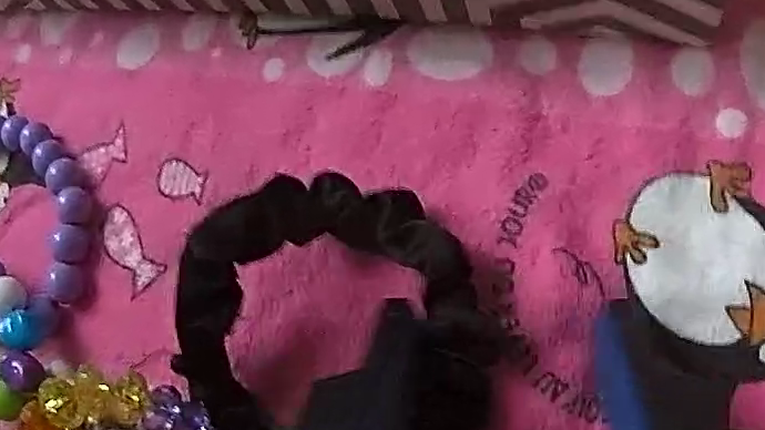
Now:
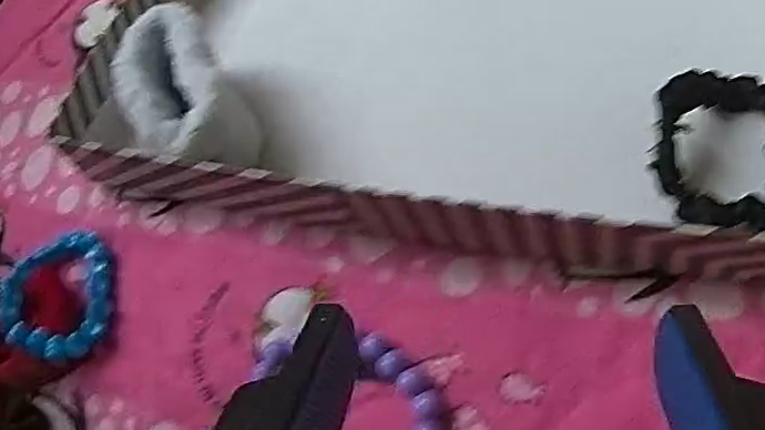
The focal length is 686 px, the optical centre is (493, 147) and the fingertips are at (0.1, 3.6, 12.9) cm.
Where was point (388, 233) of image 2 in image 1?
[63, 1]
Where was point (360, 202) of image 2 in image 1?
out of view
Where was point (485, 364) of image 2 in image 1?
[143, 150]
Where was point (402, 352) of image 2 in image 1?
[59, 142]
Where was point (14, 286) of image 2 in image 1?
out of view
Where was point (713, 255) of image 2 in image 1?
out of view
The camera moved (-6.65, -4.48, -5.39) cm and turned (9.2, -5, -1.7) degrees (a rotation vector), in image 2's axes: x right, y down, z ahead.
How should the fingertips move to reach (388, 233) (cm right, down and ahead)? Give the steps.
Match in image 1: (63, 1)
Lens distortion: too large to triangulate
Estimated depth ≈ 22.7 cm
Right of the camera = (x - centre x) * depth / focal length = (388 - 493) * 22.7 / 686 = -3.5 cm
Down from the camera = (y - centre y) * depth / focal length = (233 - 147) * 22.7 / 686 = 2.8 cm
Offset = (right, down, depth) - fingertips = (-3.5, 2.8, 22.7) - (0.1, 3.6, 12.9) = (-3.6, -0.8, 9.8) cm
Is that point where the fingertips would close? no
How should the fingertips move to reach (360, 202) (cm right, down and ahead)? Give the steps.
Match in image 1: out of view, so can't triangulate
Estimated depth ≈ 21.0 cm
Right of the camera = (x - centre x) * depth / focal length = (360 - 493) * 21.0 / 686 = -4.1 cm
Down from the camera = (y - centre y) * depth / focal length = (202 - 147) * 21.0 / 686 = 1.7 cm
Offset = (right, down, depth) - fingertips = (-4.1, 1.7, 21.0) - (0.1, 3.6, 12.9) = (-4.2, -1.9, 8.1) cm
Is that point where the fingertips would close? no
